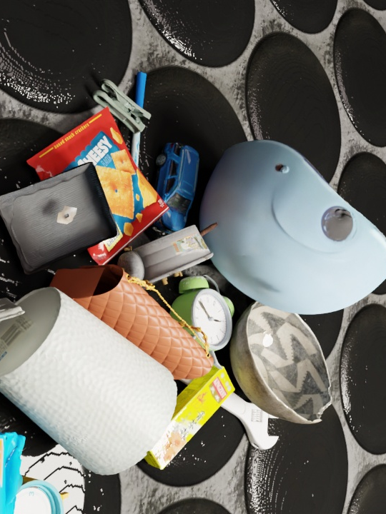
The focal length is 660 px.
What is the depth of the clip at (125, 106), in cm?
79.6
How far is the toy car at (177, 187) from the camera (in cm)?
84.0
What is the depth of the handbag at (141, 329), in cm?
71.8
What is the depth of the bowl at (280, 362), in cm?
90.2
